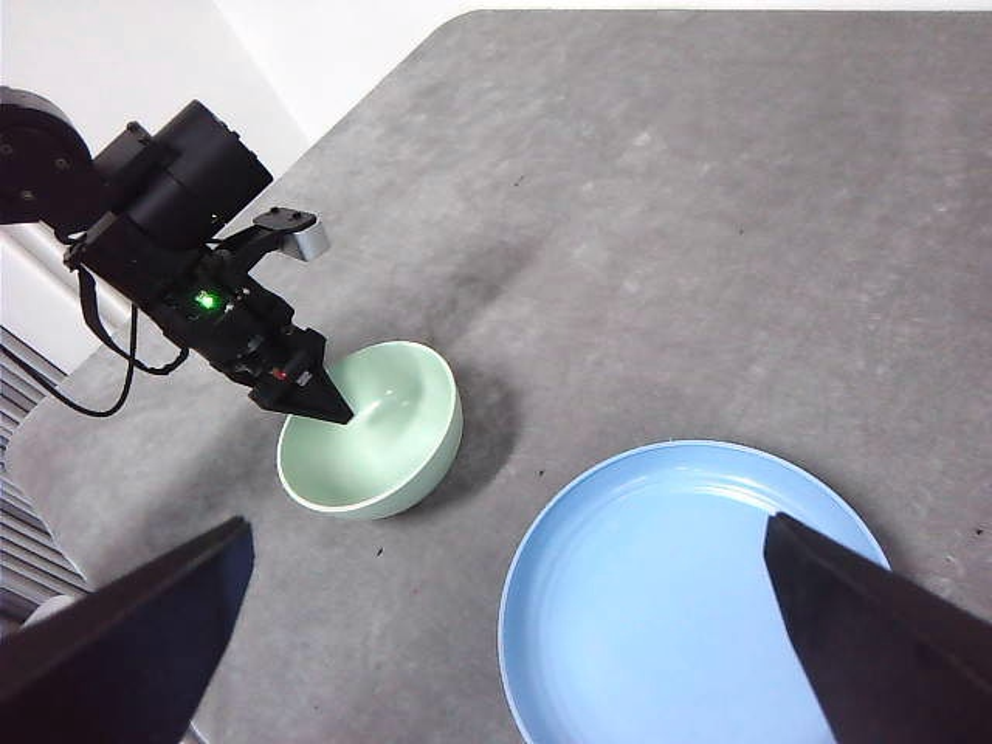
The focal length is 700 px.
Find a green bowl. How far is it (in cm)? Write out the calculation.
Pixel: (366, 468)
Opposite edges: (312, 508), (442, 358)
Apparent span = √((442 − 312)² + (508 − 358)²) = 198 px
True span ≈ 13.7 cm
Distance = focal length × true span / apparent span = 700 × 13.7 / 198 = 48.4 cm
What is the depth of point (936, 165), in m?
0.507
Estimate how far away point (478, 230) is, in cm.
66.0
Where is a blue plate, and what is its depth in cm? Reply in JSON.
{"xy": [642, 631], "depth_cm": 37.7}
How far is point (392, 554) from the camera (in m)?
0.467
